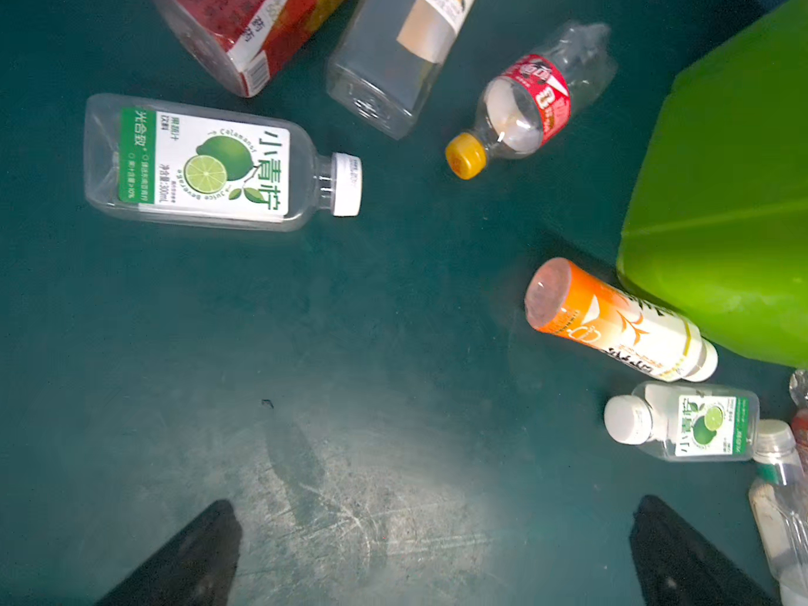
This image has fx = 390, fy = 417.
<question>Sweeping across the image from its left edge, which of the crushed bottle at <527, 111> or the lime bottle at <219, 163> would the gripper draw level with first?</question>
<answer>the lime bottle</answer>
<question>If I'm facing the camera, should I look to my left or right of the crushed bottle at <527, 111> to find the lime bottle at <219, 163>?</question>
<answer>right</answer>
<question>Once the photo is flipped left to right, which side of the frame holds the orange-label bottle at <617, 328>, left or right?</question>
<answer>left</answer>
